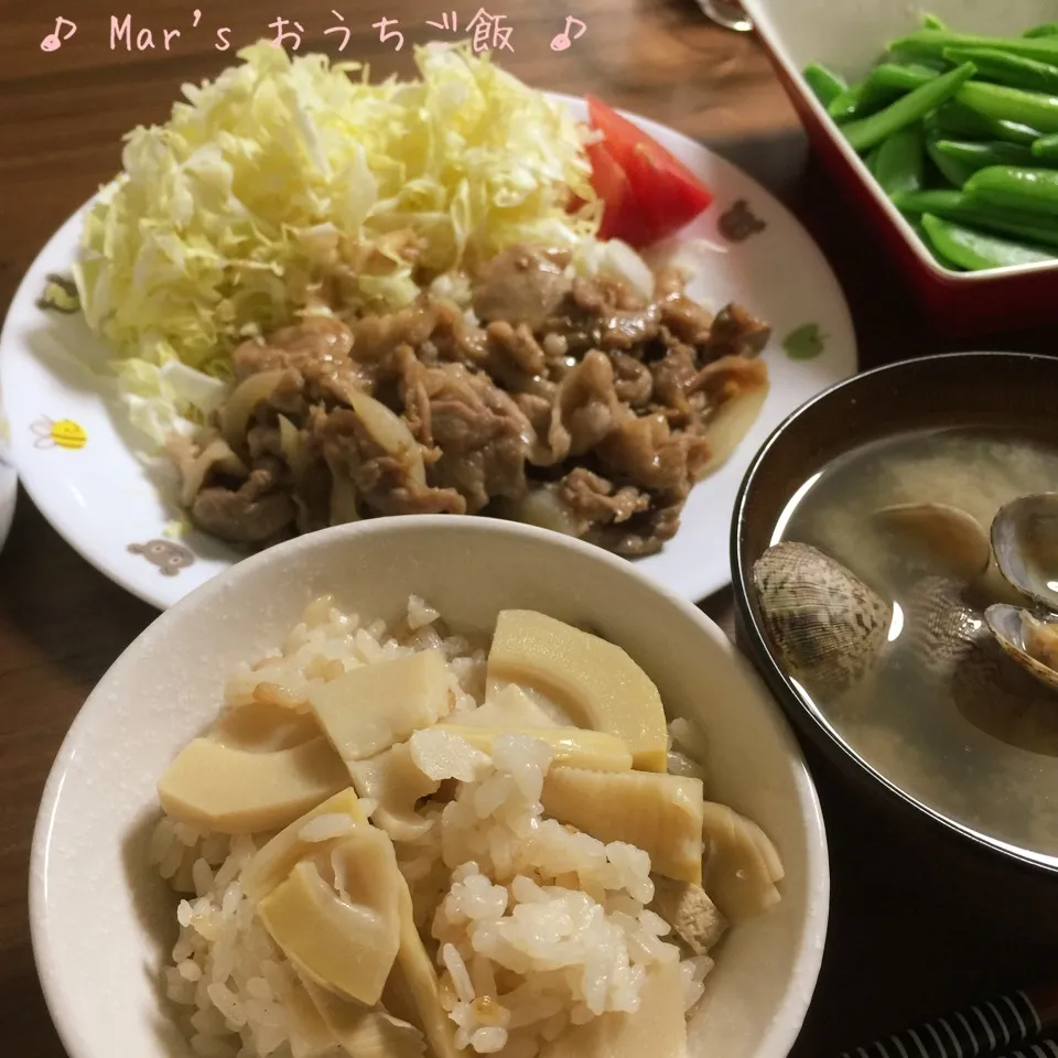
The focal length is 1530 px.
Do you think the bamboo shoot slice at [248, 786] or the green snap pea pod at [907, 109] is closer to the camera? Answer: bamboo shoot slice
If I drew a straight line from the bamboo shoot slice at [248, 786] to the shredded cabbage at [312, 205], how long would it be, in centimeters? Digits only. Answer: 19.8
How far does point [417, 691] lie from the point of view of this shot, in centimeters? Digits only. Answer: 26.9
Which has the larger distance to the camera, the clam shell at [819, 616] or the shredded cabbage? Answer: shredded cabbage
